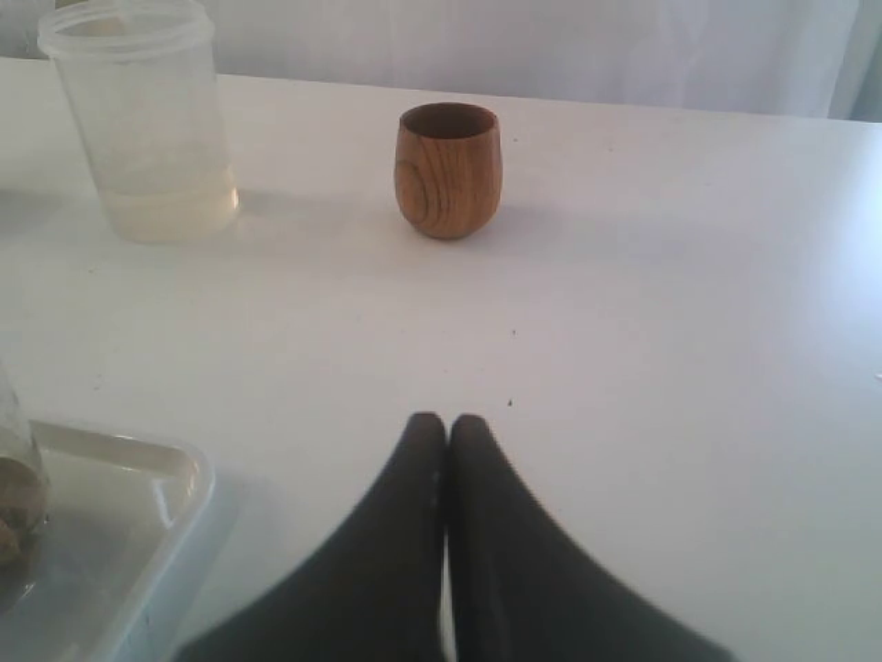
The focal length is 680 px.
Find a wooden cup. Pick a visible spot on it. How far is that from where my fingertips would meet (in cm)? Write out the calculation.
Where the fingertips would meet: pixel (448, 494), depth: about 12.0 cm
Wooden cup: pixel (449, 170), depth: about 46.5 cm
Forward = object depth - fingertip depth = 46.5 - 12.0 = 34.5 cm
Right of the fingertips: about 0.6 cm
Down from the fingertips: about -12.5 cm
Total distance = sqrt(forward^2 + right^2 + down^2) = sqrt(34.5^2 + 0.6^2 + (-12.5)^2) = 36.7 cm
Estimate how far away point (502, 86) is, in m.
0.789
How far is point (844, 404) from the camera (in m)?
0.366
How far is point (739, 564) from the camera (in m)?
0.288
